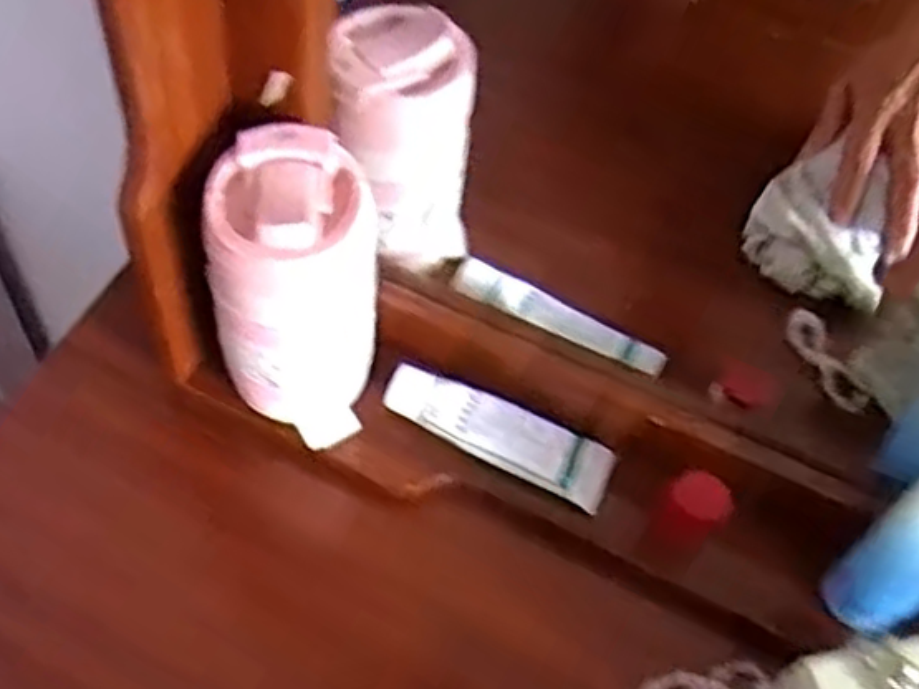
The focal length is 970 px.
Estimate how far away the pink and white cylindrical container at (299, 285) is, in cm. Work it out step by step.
Opposite edges: (314, 126), (314, 450)
Actual span ≈ 17.2 cm
Span in pixels = 450 - 126 = 324 px
Distance = focal length * actual span / span in pixels = 970 * 17.2 / 324 = 51.5 cm
